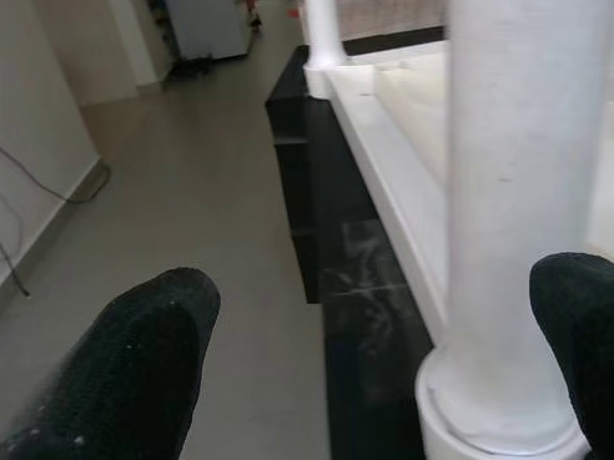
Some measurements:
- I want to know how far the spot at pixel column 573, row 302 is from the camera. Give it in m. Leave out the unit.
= 0.082
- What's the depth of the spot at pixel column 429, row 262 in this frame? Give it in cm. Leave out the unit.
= 25.0
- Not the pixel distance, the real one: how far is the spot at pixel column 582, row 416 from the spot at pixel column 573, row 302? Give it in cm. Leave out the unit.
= 1.9
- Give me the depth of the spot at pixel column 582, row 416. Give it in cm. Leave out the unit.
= 8.2
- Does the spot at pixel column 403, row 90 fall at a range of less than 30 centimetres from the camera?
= no
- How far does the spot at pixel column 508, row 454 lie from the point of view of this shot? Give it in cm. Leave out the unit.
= 15.7
